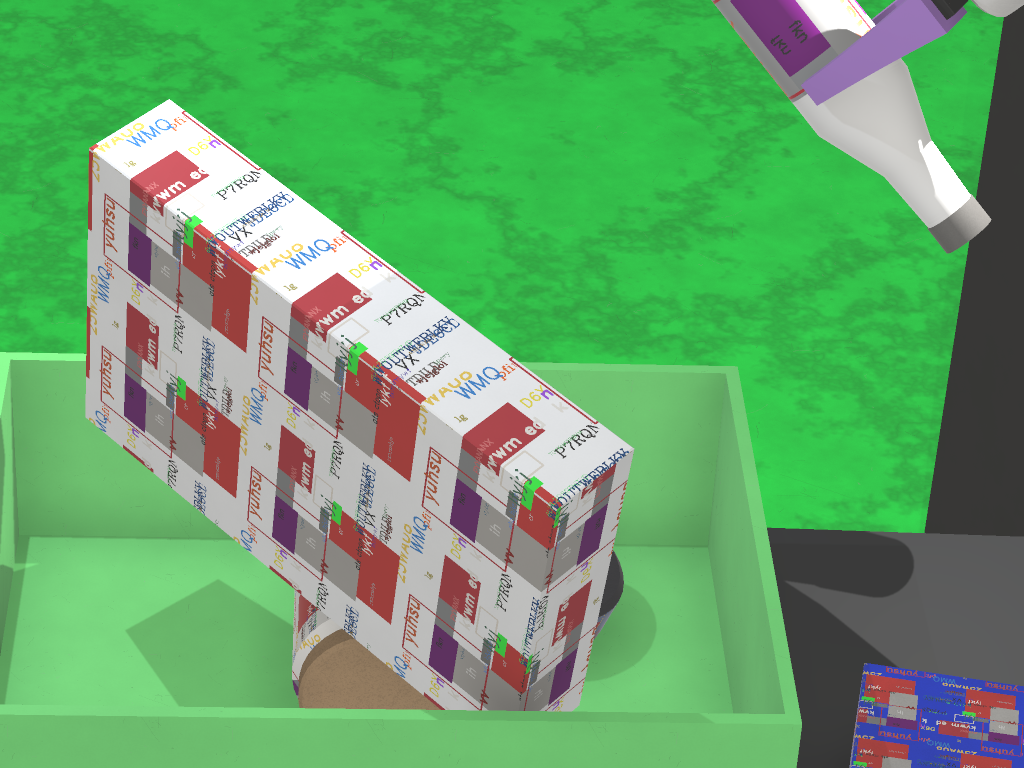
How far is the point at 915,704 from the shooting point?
60.66 inches

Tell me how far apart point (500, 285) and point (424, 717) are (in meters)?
1.961

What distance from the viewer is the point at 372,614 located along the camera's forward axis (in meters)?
1.494

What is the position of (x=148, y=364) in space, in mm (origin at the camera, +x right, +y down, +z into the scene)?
(-179, -10, 1520)

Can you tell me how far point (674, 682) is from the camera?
1635mm

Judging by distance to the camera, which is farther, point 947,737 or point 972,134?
point 972,134

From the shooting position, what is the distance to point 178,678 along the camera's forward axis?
5.308 ft

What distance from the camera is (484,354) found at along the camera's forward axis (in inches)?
54.77

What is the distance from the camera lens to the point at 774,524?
9.917ft

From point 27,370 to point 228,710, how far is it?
0.311 metres

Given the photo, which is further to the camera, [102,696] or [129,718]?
[102,696]

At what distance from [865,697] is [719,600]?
0.157 meters

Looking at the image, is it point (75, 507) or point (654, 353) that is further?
point (654, 353)

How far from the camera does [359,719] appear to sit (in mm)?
1418

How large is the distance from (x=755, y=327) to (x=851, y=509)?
1.098 feet

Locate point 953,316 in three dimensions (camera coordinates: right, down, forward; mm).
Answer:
(481, -74, 3357)

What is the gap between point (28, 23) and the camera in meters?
3.817
